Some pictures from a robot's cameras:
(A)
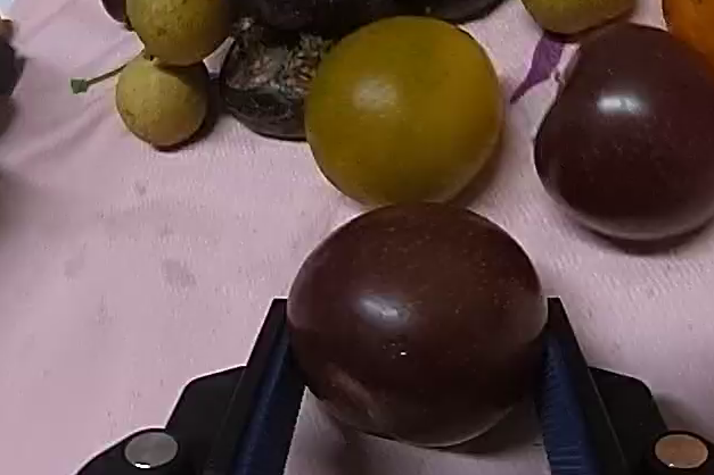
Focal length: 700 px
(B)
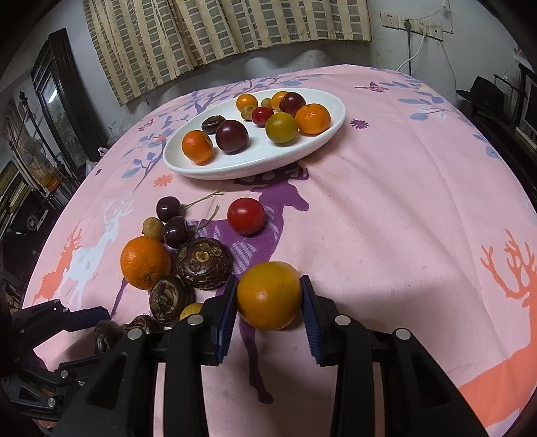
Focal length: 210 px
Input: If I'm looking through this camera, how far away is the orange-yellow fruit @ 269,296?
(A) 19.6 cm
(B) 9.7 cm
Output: (B) 9.7 cm
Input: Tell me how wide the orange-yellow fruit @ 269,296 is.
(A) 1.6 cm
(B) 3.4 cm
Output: (B) 3.4 cm
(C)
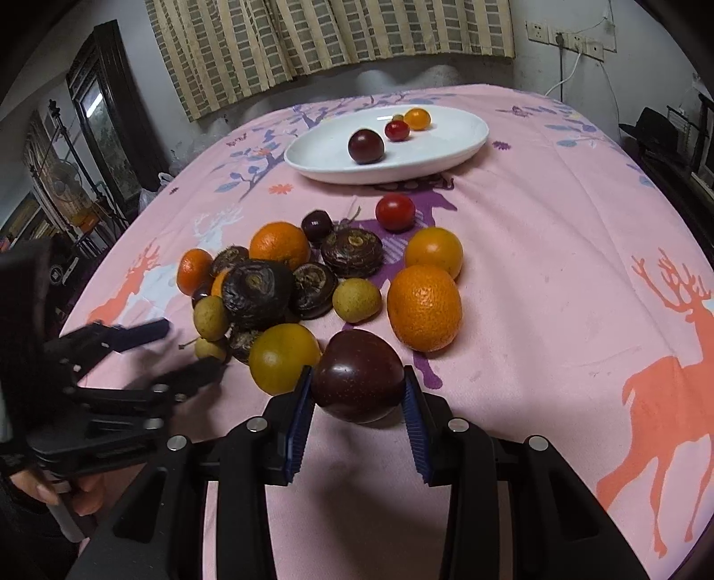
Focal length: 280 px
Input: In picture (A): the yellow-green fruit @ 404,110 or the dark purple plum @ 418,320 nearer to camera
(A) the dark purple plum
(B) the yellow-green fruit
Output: (A) the dark purple plum
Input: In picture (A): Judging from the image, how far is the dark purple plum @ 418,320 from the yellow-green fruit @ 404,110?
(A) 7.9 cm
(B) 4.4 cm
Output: (B) 4.4 cm
